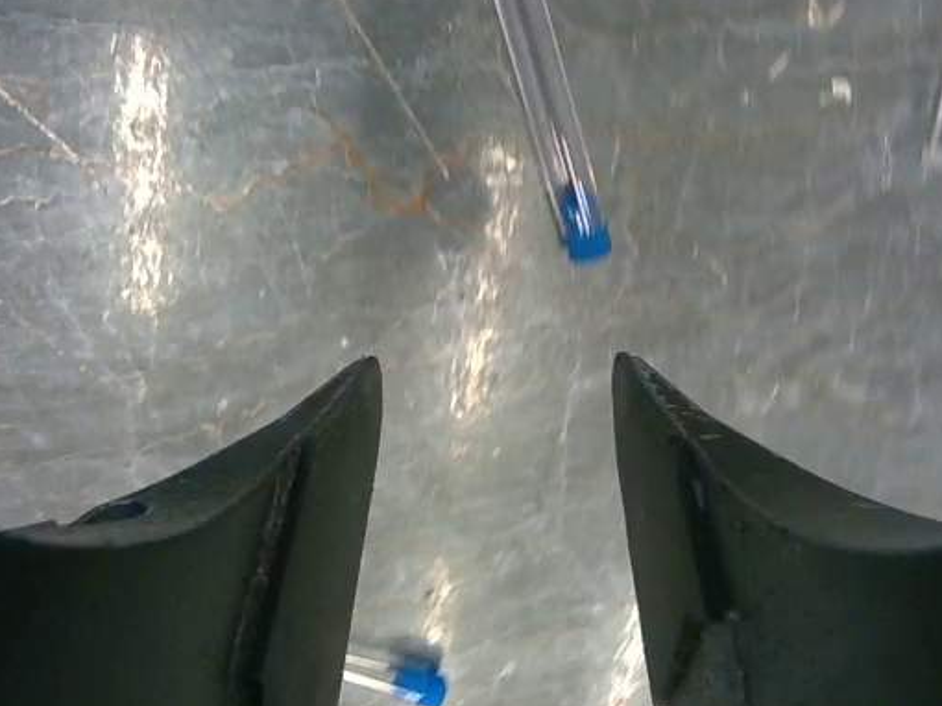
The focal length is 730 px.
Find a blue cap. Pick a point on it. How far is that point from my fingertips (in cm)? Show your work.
Where the fingertips would meet: at (495, 378), depth ≈ 14.9 cm
Blue cap: at (422, 686), depth ≈ 25.3 cm
Forward = object depth - fingertip depth = 25.3 - 14.9 = 10.4 cm
Right of the fingertips ≈ -2.7 cm
Down from the fingertips ≈ 12.2 cm
Total distance = √(forward² + right² + down²) = √(10.4² + (-2.7)² + 12.2²) = 16.3 cm
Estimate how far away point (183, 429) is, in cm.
21.1
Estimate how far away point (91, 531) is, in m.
0.07
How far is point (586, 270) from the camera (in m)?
0.22
